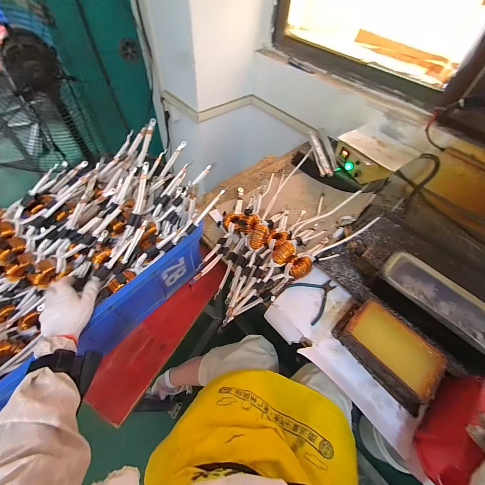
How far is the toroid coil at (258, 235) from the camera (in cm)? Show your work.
Edge pixels: (266, 225), (251, 248)
Physical span across the view ≈ 8.7 cm
Span in pixels = √((266 - 251)² + (248 - 225)²) = 27 px
Focal length ≈ 230 px
Distance from the camera = focal length · physical span / span in pixels = 230 · 8.7 / 27 = 74.1 cm
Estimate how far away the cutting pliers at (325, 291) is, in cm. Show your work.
Edge pixels: (289, 284), (315, 324)
Physical span across the view ≈ 13.8 cm
Span in pixels = √((315 - 289)² + (324 - 284)²) = 48 px
Distance from the camera = focal length · physical span / span in pixels = 230 · 13.8 / 48 = 66.1 cm
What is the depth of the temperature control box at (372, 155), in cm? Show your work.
Edge pixels: (334, 151), (420, 152)
Physical span across the view ≈ 34.3 cm
Span in pixels = √((420 - 334)² + (152 - 151)²) = 86 px
Distance from the camera = focal length · physical span / span in pixels = 230 · 34.3 / 86 = 91.7 cm
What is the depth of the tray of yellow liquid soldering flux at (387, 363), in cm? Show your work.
Edge pixels: (345, 313), (435, 391)
Physical span across the view ≈ 28.9 cm
Span in pixels = √((435 - 345)² + (391 - 313)²) = 119 px
Distance from the camera = focal length · physical span / span in pixels = 230 · 28.9 / 119 = 55.9 cm
